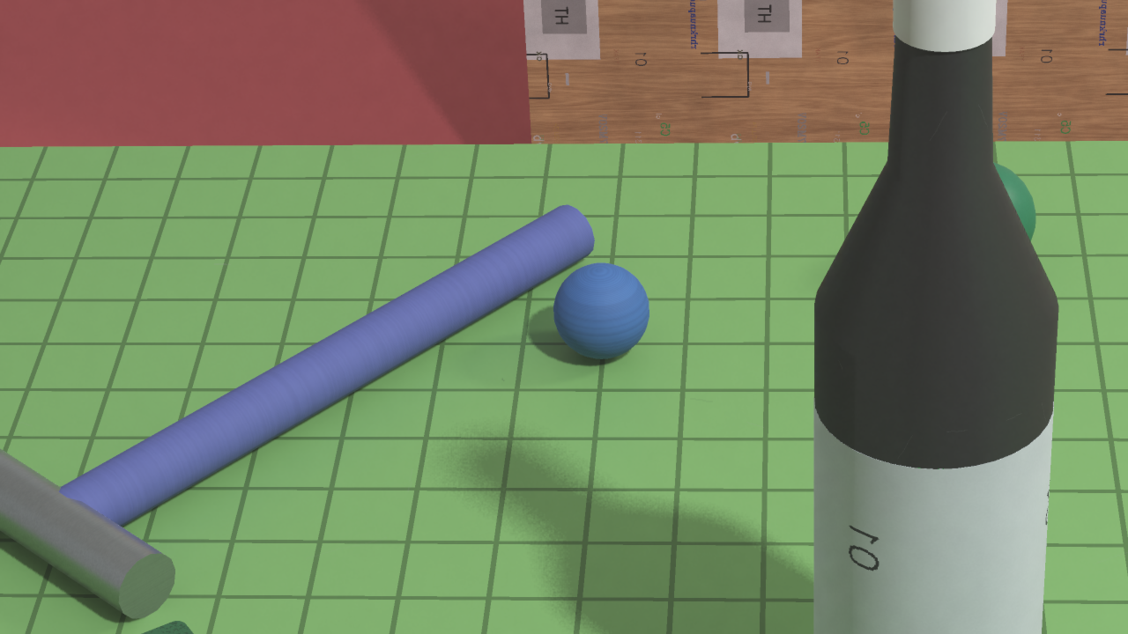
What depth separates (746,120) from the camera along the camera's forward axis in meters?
2.604

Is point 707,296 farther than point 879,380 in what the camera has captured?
Yes

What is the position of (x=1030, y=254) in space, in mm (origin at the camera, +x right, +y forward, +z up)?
(143, 939, 19)

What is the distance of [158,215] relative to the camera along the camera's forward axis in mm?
1384

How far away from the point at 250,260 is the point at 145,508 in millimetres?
193

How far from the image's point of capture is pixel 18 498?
3.825 feet

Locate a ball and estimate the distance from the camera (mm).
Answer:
(601,311), 1245 mm

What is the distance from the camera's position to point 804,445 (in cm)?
121.4

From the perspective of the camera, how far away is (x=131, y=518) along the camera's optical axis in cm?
118.1

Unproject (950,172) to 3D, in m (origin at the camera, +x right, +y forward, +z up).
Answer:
(0.115, 0.913, 0.043)

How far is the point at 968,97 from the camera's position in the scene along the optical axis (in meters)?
0.901

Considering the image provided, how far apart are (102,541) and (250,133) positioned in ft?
5.778

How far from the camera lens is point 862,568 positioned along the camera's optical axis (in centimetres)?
97.8

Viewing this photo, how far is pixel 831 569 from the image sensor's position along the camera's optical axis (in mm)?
993

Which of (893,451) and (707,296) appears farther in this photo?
(707,296)

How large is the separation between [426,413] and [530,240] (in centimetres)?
10.3

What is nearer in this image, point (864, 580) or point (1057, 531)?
point (864, 580)

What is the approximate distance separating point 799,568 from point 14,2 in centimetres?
212.0
